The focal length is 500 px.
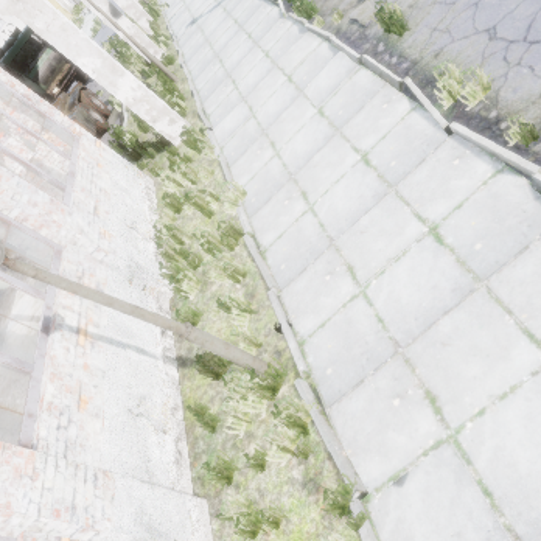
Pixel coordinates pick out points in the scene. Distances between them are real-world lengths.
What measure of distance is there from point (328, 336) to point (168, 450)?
2.41 metres

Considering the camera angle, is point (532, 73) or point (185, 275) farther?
point (185, 275)

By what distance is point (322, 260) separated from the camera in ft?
20.8

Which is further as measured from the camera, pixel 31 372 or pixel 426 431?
pixel 31 372

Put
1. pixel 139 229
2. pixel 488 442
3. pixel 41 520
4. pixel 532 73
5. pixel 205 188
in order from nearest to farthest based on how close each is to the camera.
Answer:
pixel 488 442
pixel 41 520
pixel 532 73
pixel 205 188
pixel 139 229

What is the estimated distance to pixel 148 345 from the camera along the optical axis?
731 cm

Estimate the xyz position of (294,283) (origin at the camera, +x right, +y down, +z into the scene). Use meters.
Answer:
(0.33, 0.19, 6.51)

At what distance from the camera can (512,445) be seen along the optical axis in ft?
11.9

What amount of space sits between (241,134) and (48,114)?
164 inches

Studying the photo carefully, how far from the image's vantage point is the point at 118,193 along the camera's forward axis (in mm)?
10404

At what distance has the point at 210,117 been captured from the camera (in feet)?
39.5

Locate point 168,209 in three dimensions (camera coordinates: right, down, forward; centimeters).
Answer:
(-205, -124, 1043)

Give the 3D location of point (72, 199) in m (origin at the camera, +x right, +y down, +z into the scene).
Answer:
(-3.38, -1.20, 8.87)

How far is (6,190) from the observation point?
7143 millimetres

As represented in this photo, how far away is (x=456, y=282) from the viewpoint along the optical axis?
186 inches

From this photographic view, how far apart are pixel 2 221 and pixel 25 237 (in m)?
0.40

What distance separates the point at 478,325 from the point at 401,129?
10.7 feet

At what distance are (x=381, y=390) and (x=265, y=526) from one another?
178 centimetres

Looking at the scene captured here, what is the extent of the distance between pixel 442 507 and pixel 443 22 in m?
6.56

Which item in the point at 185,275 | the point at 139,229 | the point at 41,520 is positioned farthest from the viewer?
the point at 139,229

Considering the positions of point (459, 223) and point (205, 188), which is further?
point (205, 188)

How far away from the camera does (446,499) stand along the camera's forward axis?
12.2ft

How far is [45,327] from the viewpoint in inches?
246
